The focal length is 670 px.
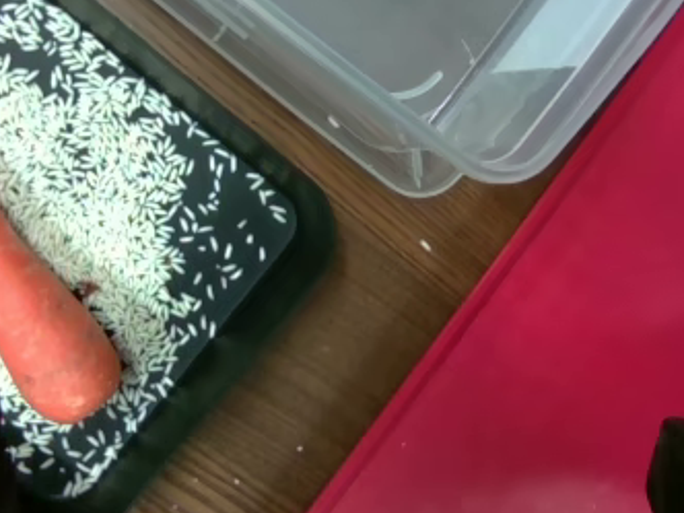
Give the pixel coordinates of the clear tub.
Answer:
(577,31)

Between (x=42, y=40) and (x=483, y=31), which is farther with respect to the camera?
(x=483, y=31)

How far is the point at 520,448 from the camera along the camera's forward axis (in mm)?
325

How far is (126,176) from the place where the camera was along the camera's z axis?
0.894ft

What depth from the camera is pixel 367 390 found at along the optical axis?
30.9cm

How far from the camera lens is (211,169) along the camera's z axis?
278mm

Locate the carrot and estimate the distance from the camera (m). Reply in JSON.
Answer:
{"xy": [3, 285], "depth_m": 0.242}

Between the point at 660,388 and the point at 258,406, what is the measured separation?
0.643ft

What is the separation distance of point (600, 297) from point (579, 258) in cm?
2.2

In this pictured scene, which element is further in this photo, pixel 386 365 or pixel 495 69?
pixel 386 365

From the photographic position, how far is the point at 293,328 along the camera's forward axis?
0.979 feet

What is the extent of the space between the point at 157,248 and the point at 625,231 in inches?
8.46

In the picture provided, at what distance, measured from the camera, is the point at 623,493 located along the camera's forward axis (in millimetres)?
339

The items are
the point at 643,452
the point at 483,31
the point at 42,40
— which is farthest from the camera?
the point at 643,452

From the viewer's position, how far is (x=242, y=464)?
30.4cm

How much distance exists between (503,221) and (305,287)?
0.314ft

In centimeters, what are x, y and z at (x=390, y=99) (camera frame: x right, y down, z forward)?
(1.4, -4.5, 19.1)

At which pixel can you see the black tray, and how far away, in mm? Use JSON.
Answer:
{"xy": [270, 246], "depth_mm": 288}

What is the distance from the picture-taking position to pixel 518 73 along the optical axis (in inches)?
9.45

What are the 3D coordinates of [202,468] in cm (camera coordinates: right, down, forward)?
(-6.2, 9.4, 30.1)
